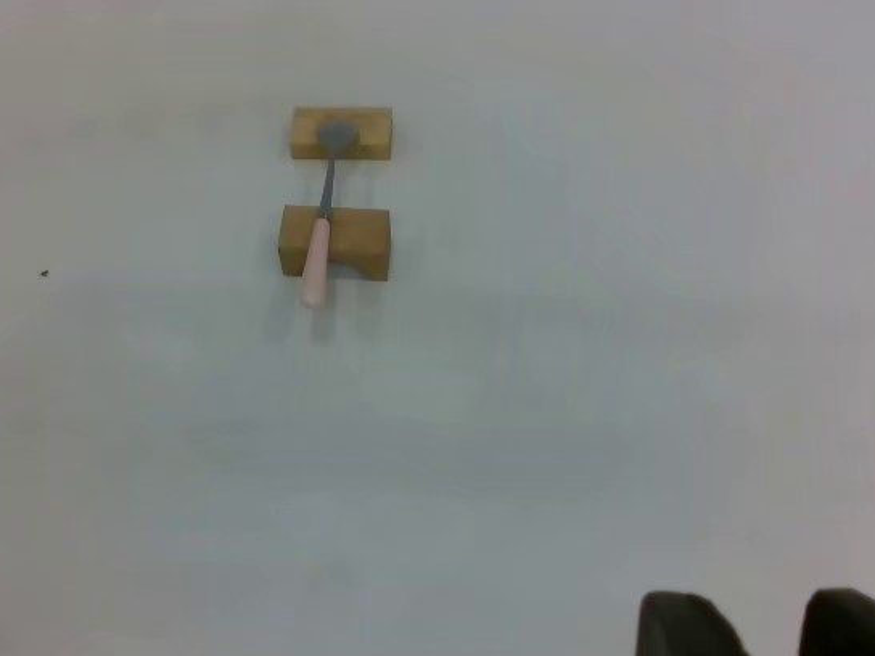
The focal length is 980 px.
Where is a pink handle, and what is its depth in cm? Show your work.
Location: (316, 269)
Opposite edges: (312, 308), (318, 219)
Apparent size = √((318 - 312)² + (308 - 219)²) = 89 px
Real size ≈ 5.2 cm
Distance = focal length × real size / apparent size = 980 × 5.2 / 89 = 57.3 cm
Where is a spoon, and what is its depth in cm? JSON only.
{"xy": [336, 135], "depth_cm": 59.9}
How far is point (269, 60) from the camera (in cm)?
64.6
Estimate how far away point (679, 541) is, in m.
0.487
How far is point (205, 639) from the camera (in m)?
0.468
